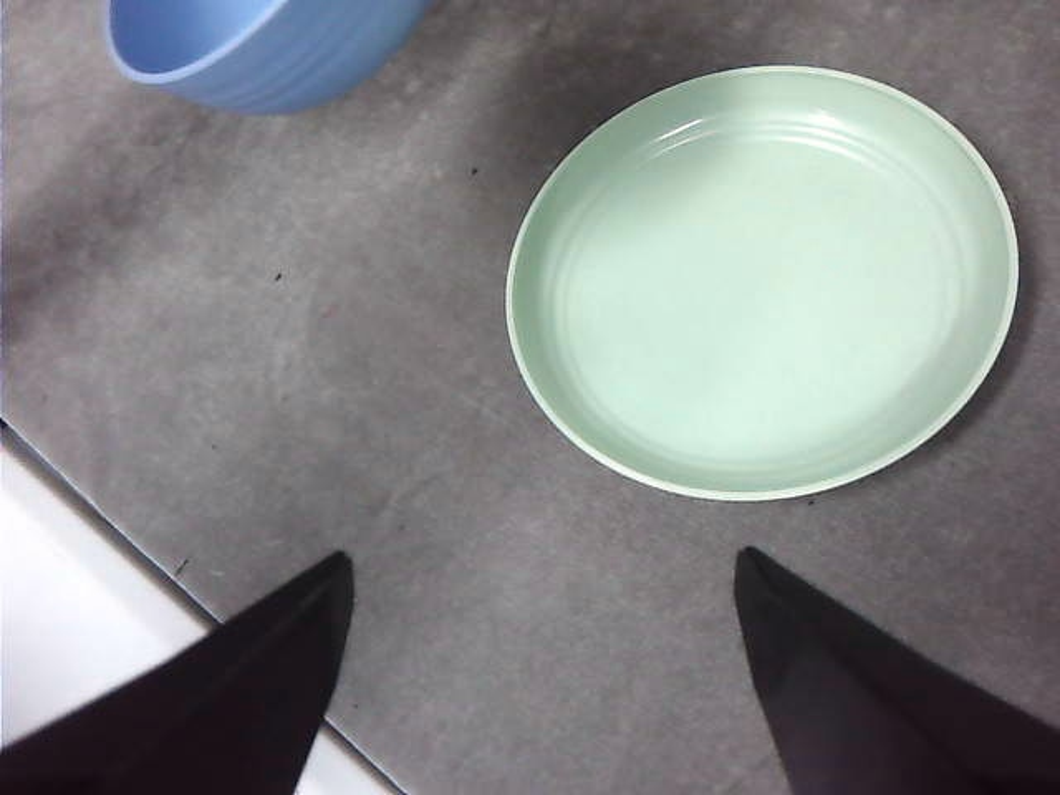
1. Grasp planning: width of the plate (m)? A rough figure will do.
0.20
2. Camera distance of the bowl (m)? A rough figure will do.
0.24
